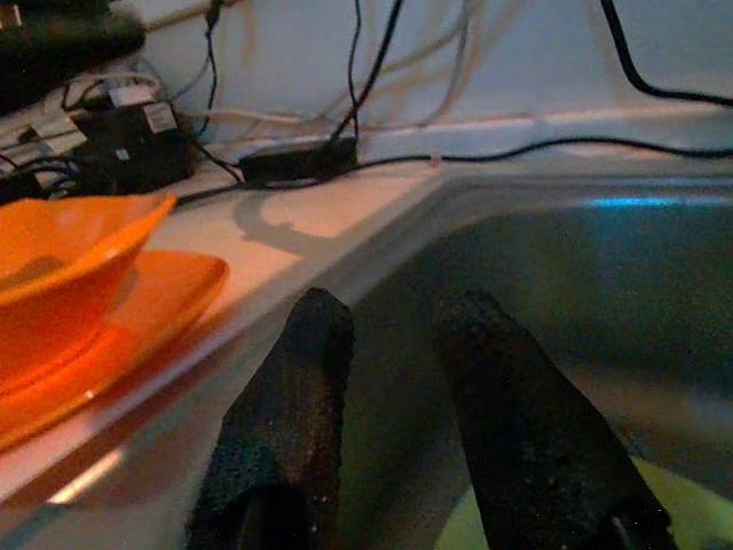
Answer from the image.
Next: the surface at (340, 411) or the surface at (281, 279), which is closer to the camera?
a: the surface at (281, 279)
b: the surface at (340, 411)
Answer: b
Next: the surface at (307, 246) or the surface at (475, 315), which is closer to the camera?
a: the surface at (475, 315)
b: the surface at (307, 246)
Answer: a
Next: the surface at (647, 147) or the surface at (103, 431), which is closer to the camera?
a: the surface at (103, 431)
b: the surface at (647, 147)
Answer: a
